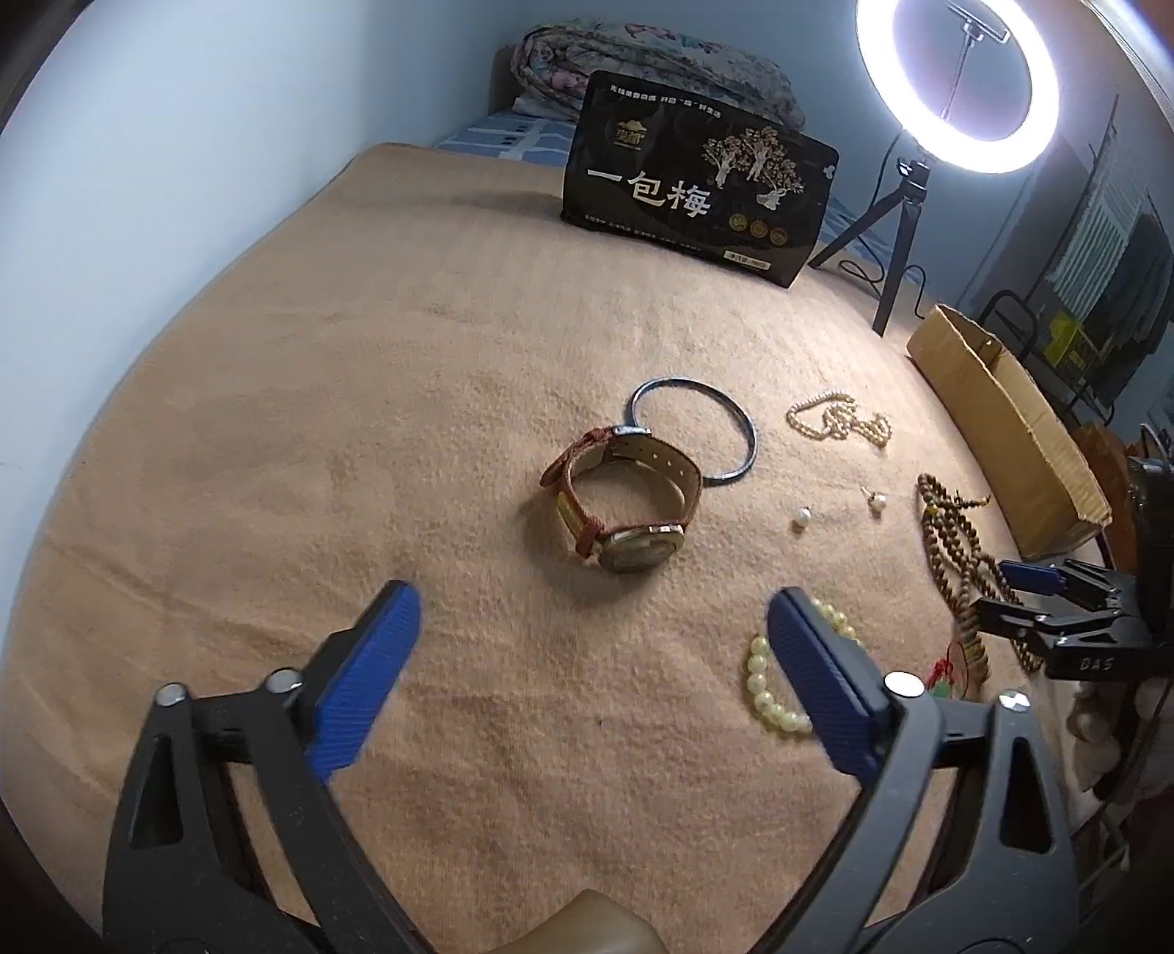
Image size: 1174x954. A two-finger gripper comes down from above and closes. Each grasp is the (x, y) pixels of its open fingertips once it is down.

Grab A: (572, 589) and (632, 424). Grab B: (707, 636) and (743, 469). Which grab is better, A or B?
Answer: A

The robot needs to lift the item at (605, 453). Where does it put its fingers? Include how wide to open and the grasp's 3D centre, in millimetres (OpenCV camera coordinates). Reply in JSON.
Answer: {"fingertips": [[532, 451], [707, 540]], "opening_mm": 80, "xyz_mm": [12, 13, 182]}

